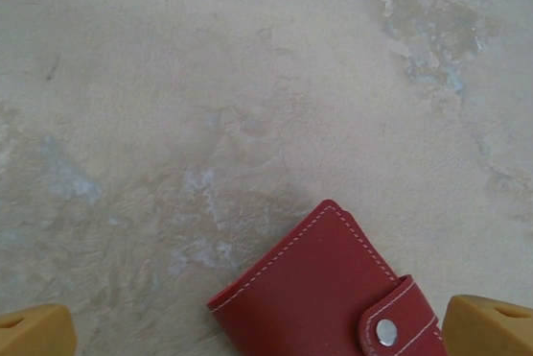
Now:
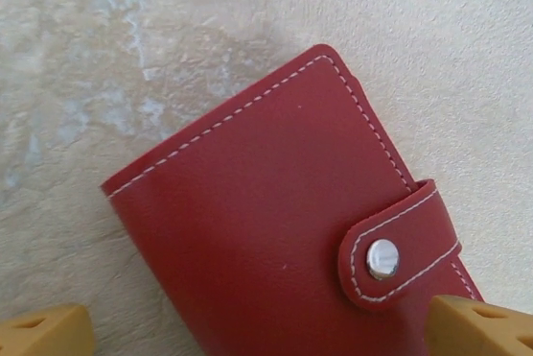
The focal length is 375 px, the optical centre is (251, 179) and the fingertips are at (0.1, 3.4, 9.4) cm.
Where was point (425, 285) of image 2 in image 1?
[418, 348]
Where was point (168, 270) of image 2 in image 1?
[255, 353]
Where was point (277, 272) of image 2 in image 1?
[322, 347]
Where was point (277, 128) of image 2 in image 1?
[309, 255]
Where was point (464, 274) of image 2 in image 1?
[444, 339]
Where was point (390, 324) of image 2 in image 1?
out of view
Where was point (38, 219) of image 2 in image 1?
[160, 329]
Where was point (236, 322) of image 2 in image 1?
out of view
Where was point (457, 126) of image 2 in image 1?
[422, 233]
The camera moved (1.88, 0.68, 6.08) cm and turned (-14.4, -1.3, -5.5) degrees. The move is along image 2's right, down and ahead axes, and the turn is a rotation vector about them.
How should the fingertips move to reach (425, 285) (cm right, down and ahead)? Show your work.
Match in image 1: (418, 348)
Lens distortion: small, but there's too little parallax to triangulate reliably
Depth ≈ 9.9 cm
Right of the camera = (x - centre x) · depth / focal length = (425 - 251) · 9.9 / 375 = 4.6 cm
Down from the camera = (y - centre y) · depth / focal length = (285 - 179) · 9.9 / 375 = 2.8 cm
From the fingertips = (right, down, depth) - fingertips = (4.6, 2.8, 9.9) - (0.1, 3.4, 9.4) = (4.5, -0.6, 0.5) cm
Would closing now pinch that exact spot? maybe
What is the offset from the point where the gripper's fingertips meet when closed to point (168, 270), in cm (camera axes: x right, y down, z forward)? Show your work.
Match in image 1: (255, 353)
Lens distortion: small
Corrected for the turn = (255, 353) rotated by (14.4, 1.3, 5.5) degrees = (252, 249)
Parallax in x = 252 - 168 = 84 px
Pixels from centre = 252 - 251 = 1 px
Depth = (focal length · move right - pixels from centre · move ahead) / parallax = (375 · 1.88 - 1 · 6.08) / 84 = (705 - 6.08) / 84 = 698.92 / 84 = 8.3 cm
Right of the camera = (x - centre x) · depth / focal length = (168 - 251) · 8.3 / 375 = -1.8 cm
Down from the camera = (y - centre y) · depth / focal length = (270 - 179) · 8.3 / 375 = 2.0 cm
From the fingertips = (right, down, depth) - fingertips = (-1.8, 2.0, 8.3) - (0.1, 3.4, 9.4) = (-1.9, -1.4, -1.1) cm
Would closing now pinch that exact spot? maybe
